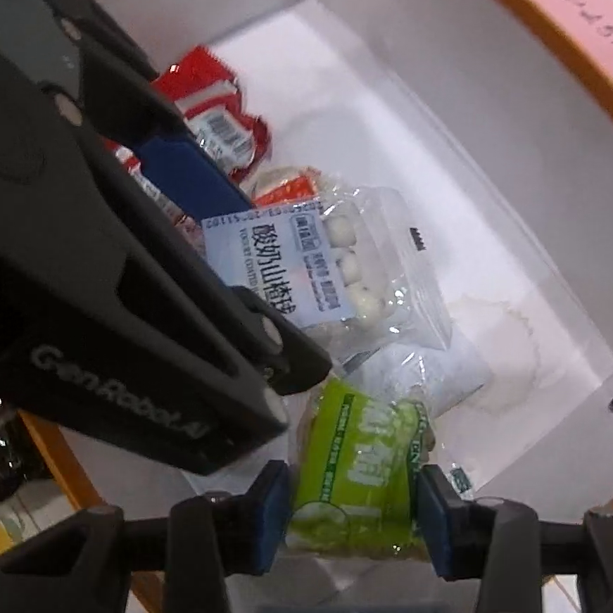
<question>Sorting the green snack packet near (x=355, y=476) and the hawthorn pack by pixel row counted from the top, largest first, which ends up first in the list: the green snack packet near (x=355, y=476) or the hawthorn pack?</question>
<answer>The green snack packet</answer>
<question>With y measured downward from the top of the image, whose center has the lower y number, the hawthorn pack or the green snack packet near (x=355, y=476)?</question>
<answer>The hawthorn pack</answer>
